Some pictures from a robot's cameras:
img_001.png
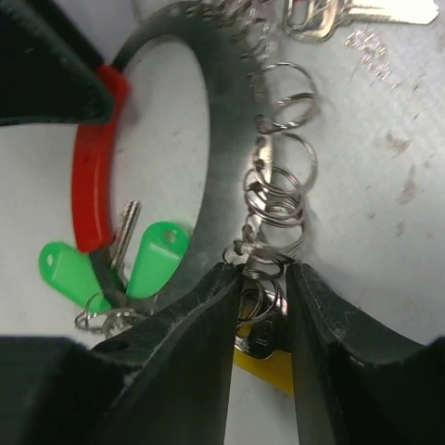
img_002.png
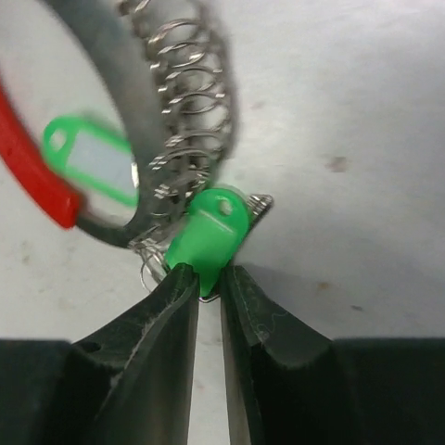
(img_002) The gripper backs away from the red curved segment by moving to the right.
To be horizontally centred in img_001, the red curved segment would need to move right.
